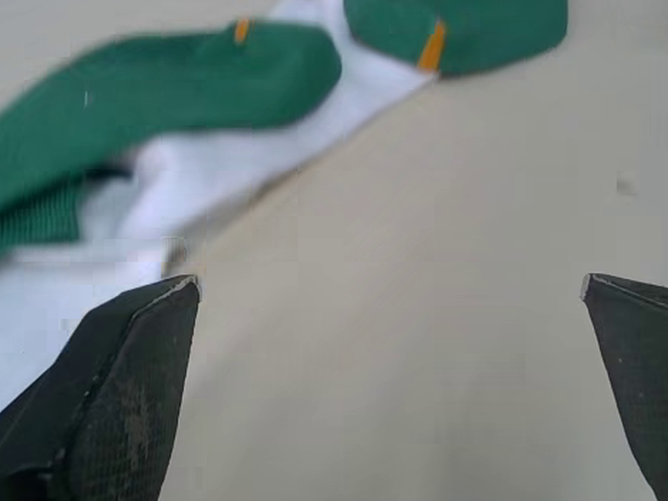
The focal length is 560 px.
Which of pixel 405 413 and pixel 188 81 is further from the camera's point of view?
pixel 188 81

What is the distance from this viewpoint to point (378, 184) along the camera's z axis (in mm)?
209

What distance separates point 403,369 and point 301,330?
0.032 metres

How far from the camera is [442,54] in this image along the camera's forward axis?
25.1 centimetres

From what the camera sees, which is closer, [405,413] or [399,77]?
[405,413]

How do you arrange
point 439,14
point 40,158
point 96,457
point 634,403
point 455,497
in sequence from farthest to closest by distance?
point 439,14 → point 40,158 → point 455,497 → point 634,403 → point 96,457

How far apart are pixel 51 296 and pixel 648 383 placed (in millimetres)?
151

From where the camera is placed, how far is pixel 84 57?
21.4 cm

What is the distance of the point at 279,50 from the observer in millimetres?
242

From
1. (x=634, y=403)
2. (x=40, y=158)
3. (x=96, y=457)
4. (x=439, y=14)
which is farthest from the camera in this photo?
(x=439, y=14)

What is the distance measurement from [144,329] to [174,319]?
14mm

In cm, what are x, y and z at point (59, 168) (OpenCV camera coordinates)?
(-8.8, -2.6, 17.9)

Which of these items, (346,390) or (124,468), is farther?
(346,390)

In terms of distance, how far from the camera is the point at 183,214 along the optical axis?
184 mm

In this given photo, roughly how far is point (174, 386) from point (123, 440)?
0.072ft

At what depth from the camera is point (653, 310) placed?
0.079 metres

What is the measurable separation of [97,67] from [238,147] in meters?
0.064

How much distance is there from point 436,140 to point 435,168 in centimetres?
1.8

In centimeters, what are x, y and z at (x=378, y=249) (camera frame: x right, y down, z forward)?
(1.5, 0.0, 18.7)

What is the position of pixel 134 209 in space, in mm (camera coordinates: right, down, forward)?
(-64, -13, 182)

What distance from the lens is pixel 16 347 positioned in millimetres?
153

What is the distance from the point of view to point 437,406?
149 mm

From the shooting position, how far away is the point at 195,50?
23.9 centimetres
